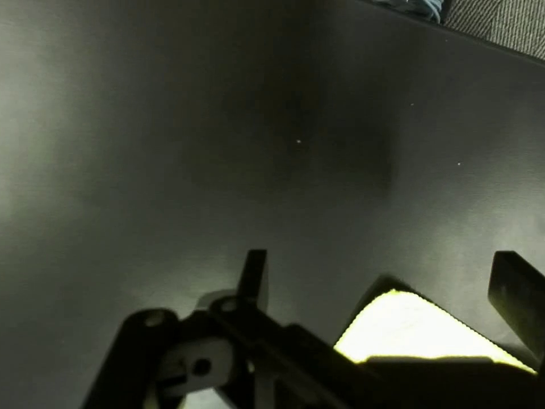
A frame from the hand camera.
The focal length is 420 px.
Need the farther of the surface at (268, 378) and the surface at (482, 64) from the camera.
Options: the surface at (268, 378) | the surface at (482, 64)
the surface at (482, 64)
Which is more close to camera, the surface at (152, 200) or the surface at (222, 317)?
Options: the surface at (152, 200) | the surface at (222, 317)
the surface at (222, 317)
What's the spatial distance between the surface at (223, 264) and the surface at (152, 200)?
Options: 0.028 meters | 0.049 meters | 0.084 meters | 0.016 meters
0.049 meters
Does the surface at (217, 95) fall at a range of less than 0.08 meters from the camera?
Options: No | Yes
No
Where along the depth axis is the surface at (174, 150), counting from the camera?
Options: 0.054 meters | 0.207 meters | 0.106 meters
0.207 meters
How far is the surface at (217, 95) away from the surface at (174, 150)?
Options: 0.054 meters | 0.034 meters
0.034 meters
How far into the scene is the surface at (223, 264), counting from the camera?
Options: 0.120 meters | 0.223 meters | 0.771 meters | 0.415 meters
0.223 meters
